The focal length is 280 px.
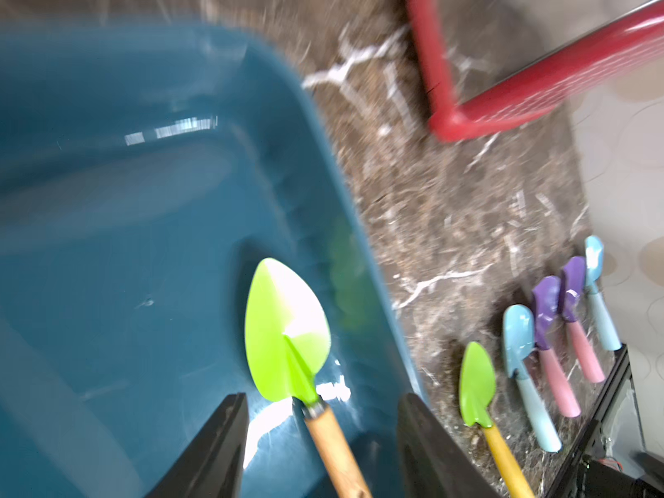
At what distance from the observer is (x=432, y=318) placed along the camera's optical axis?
320mm

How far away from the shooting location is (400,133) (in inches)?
11.92

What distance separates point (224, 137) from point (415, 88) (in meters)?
0.230

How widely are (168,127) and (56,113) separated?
0.054m

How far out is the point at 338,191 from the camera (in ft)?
0.562

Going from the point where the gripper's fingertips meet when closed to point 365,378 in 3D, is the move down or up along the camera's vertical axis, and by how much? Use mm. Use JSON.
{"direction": "down", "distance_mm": 54}

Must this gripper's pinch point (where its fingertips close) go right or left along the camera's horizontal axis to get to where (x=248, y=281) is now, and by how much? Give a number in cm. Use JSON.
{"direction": "left", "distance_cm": 5.9}

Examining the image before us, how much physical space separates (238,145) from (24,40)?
4.40 inches

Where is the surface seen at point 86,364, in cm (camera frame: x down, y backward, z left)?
(6.3, -15.6, 14.3)

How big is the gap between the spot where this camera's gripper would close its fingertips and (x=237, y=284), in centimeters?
12.8

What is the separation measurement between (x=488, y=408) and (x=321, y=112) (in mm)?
397

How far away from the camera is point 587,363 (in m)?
0.483

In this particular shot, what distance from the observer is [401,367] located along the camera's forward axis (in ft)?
0.657

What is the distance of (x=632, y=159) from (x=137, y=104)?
2.555ft

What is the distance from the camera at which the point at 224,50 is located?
0.474 feet

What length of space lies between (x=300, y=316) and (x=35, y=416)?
6.27 inches

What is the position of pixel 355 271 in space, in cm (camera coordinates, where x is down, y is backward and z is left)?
(1.5, -19.3, -1.6)

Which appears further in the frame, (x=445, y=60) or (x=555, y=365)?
(x=555, y=365)

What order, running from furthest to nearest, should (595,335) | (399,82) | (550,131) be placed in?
(595,335)
(550,131)
(399,82)

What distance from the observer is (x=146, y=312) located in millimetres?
172

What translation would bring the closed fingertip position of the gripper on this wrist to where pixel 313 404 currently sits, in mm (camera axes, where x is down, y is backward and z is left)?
(63, -121, 12)

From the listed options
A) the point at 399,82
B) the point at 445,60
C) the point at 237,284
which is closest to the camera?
the point at 237,284

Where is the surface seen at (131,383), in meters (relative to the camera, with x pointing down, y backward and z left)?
(0.078, -0.167, 0.124)

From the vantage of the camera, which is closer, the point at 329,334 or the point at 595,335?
the point at 329,334

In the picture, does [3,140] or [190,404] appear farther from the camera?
[190,404]

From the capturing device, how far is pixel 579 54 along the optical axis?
21.3 centimetres

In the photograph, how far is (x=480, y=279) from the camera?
371mm
